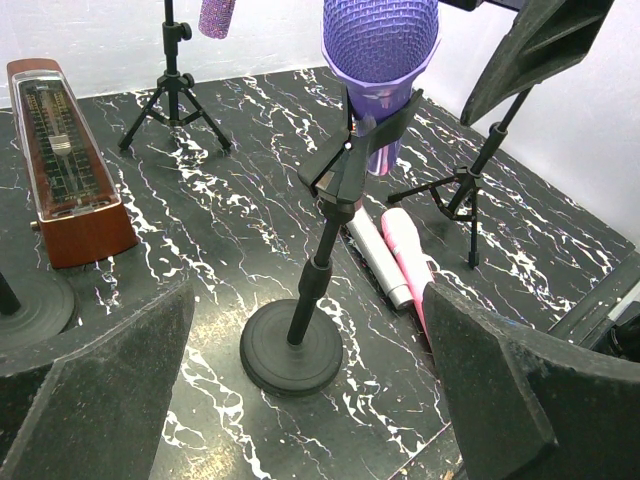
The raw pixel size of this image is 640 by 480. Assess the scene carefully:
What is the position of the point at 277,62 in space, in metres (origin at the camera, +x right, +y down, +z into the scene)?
(-0.075, -0.386, 0.834)

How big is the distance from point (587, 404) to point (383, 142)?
0.181 m

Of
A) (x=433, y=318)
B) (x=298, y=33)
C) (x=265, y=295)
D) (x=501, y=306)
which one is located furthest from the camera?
(x=298, y=33)

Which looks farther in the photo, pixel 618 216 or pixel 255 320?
pixel 618 216

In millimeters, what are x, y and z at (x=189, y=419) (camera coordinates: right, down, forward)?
(-113, 161, 356)

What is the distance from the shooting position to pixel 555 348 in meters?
0.083

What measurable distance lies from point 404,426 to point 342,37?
1.207ft

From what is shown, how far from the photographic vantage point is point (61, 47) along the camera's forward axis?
582 mm

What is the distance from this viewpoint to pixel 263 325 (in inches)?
16.74

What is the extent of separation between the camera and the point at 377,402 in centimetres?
40.1

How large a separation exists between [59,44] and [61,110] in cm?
33.1

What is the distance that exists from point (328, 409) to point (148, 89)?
24.60 inches

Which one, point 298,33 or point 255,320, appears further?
point 298,33

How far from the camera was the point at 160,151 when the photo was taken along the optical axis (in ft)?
1.944

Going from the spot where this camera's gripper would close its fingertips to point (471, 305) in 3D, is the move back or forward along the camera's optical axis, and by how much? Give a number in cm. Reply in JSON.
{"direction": "back", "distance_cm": 3.5}

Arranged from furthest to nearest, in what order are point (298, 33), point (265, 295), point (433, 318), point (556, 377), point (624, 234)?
point (298, 33), point (624, 234), point (265, 295), point (433, 318), point (556, 377)

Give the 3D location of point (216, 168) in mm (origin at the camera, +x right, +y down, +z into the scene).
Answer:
(-146, -113, 593)

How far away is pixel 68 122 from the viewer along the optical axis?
355 mm

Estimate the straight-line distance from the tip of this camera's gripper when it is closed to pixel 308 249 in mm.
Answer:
372

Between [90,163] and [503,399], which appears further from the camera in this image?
[90,163]

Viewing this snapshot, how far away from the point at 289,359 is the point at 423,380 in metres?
0.151

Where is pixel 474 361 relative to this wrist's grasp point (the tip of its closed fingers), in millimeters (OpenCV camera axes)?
(45, 13, -45)

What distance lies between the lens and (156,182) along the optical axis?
548 mm

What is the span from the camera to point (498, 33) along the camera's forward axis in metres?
0.771

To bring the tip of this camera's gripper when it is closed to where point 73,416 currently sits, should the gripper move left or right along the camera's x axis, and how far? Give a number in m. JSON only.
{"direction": "left", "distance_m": 0.045}

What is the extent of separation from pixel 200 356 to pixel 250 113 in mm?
472

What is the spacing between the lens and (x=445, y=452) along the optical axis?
0.392m
